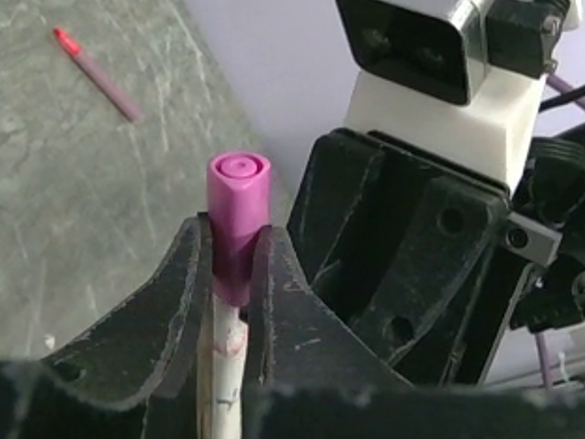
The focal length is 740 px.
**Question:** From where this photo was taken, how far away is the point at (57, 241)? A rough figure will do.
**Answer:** 0.49 m

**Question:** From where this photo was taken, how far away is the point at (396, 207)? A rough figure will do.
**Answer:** 0.22 m

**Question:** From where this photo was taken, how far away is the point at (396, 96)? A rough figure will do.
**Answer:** 0.23 m

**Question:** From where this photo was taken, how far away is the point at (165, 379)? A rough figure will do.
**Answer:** 0.07 m

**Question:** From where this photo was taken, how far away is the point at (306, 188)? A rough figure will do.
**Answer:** 0.22 m

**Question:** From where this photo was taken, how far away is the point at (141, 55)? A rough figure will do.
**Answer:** 0.68 m

